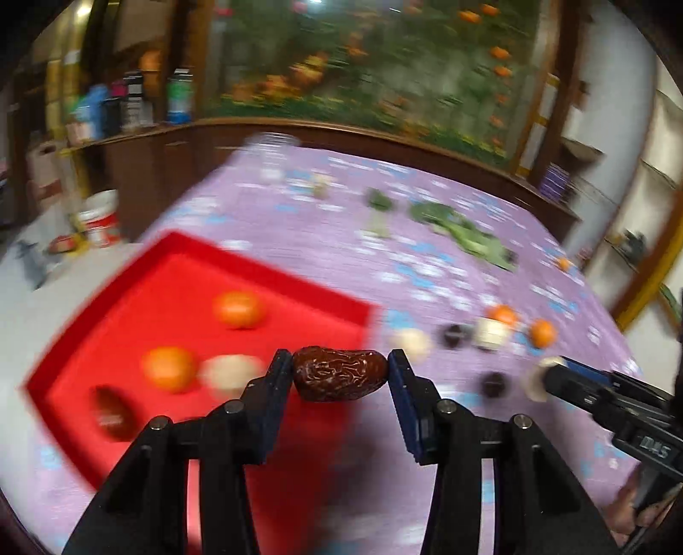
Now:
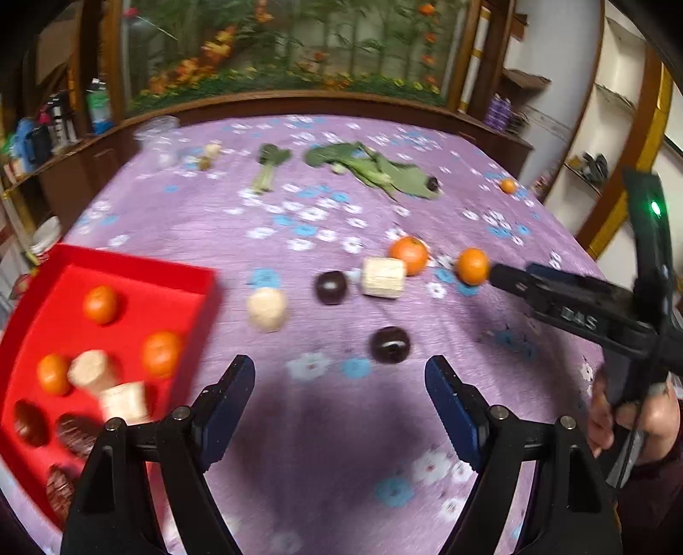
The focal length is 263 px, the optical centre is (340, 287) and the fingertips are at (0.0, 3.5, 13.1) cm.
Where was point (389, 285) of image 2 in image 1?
[496, 341]
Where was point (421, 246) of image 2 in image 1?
[512, 314]
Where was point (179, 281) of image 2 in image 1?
[334, 308]
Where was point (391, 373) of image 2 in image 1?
[491, 406]
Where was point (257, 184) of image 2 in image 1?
[374, 228]
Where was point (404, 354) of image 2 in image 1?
[500, 394]
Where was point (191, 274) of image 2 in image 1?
[348, 304]
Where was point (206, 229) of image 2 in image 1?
[336, 261]
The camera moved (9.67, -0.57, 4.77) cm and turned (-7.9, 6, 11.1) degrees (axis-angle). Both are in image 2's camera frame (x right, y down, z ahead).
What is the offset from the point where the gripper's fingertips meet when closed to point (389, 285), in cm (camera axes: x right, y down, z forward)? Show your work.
Same point in image 1: (496, 341)
Lens distortion: too large to triangulate
Estimated depth ≈ 19.4 cm
Right of the camera = (x - centre x) · depth / focal length = (389 - 340) · 19.4 / 263 = 3.6 cm
Down from the camera = (y - centre y) · depth / focal length = (285 - 287) · 19.4 / 263 = -0.1 cm
Offset = (right, down, depth) - fingertips = (3.6, -0.1, 19.4) - (0.0, 3.5, 13.1) = (3.6, -3.6, 6.3) cm
If I closed now, would that point be between the fingertips? no
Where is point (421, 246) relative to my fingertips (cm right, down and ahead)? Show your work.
Same point in image 1: (512, 314)
Lens distortion: too large to triangulate
Estimated depth ≈ 22.4 cm
Right of the camera ≈ 7.2 cm
Down from the camera ≈ -3.6 cm
Offset = (right, down, depth) - fingertips = (7.2, -3.6, 22.4) - (0.0, 3.5, 13.1) = (7.2, -7.1, 9.3) cm
If I closed now, would that point be between the fingertips? no
